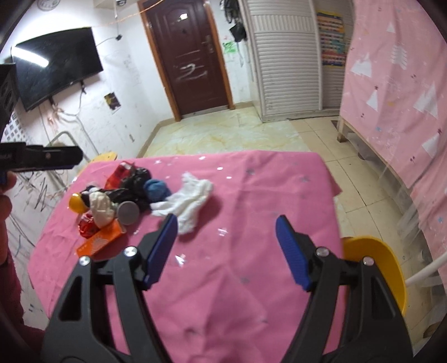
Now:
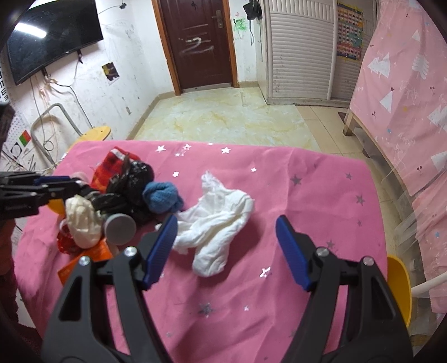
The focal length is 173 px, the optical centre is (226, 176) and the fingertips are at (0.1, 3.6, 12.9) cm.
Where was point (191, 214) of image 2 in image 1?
[173, 197]
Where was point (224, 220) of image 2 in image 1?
[193, 197]
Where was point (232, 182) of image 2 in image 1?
[204, 177]
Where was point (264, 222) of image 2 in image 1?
[223, 200]
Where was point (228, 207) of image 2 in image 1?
[197, 190]
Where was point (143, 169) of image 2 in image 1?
[144, 172]
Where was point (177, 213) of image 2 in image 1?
[165, 198]
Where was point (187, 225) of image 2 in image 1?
[171, 204]
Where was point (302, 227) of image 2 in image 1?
[251, 202]
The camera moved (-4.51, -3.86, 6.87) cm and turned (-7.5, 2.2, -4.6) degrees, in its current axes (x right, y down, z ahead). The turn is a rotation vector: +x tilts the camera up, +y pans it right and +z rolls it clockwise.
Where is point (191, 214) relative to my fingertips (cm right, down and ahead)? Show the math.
Same point in image 1: (173, 197)
Lens distortion: small
Without the rotation = (173, 197) rotated by (7.5, -2.2, 4.6) degrees = (165, 170)
Shift in y = 170 - 214 = -44 px
Pixels from centre = 170 - 176 = -6 px
Depth = (focal length * move down - pixels from centre * move ahead) / shift = (173 * (-3.86) - (-6) * 6.87) / (-44) = (-667.78 - (-41.22)) / (-44) = -626.56 / (-44) = 14.2 cm
Right of the camera: about -3.0 cm
Down from the camera: about 3.3 cm
Offset = (right, down, depth) - fingertips = (-3.0, 3.3, 14.2) - (0.1, 3.6, 12.9) = (-3.1, -0.3, 1.3) cm
Would closing now pinch that exact spot? maybe
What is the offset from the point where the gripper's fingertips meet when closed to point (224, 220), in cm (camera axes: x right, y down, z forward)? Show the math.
Same point in image 1: (193, 197)
Lens distortion: small
Without the rotation = (193, 197) rotated by (7.5, -2.2, 4.6) degrees = (186, 171)
Shift in y = 171 - 220 = -49 px
Pixels from centre = 171 - 176 = -5 px
Depth = (focal length * move down - pixels from centre * move ahead) / shift = (173 * (-3.86) - (-5) * 6.87) / (-49) = (-667.78 - (-34.35)) / (-49) = -633.43 / (-49) = 12.9 cm
Right of the camera = (x - centre x) * depth / focal length = (224 - 226) * 12.9 / 173 = -0.1 cm
Down from the camera = (y - centre y) * depth / focal length = (220 - 176) * 12.9 / 173 = 3.3 cm
Offset = (right, down, depth) - fingertips = (-0.1, 3.3, 12.9) - (0.1, 3.6, 12.9) = (-0.2, -0.3, 0.0) cm
Would closing now pinch that exact spot? yes
